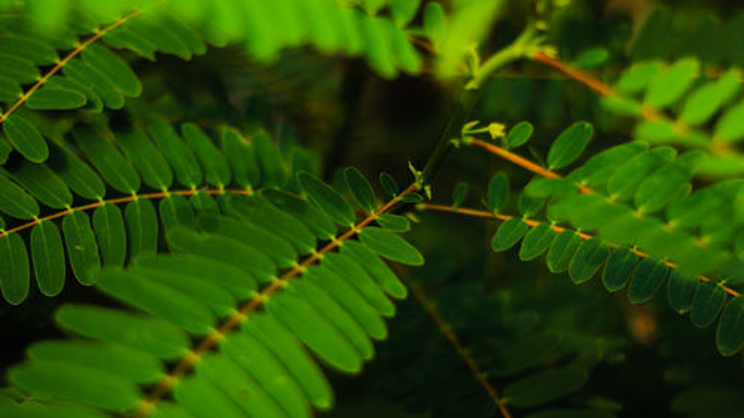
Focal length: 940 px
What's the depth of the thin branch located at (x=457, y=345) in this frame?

22.3cm.

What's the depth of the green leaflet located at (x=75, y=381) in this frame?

14.1cm.

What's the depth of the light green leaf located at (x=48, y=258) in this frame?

18.3cm.

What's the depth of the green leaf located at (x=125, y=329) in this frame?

14.6cm.

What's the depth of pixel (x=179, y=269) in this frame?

15.7cm.

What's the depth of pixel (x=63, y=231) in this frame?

18.8cm.

